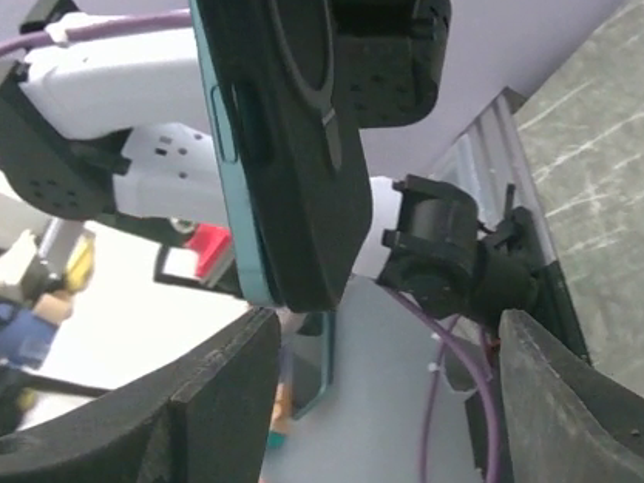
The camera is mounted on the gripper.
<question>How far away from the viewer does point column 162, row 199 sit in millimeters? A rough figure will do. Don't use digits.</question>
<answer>Four hundred seventy millimetres</answer>
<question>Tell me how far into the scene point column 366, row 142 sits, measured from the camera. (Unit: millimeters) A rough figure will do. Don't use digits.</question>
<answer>Eight hundred eight millimetres</answer>
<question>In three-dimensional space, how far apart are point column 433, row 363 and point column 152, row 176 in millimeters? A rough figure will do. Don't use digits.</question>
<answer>Three hundred fourteen millimetres</answer>
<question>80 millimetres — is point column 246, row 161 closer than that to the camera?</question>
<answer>No</answer>
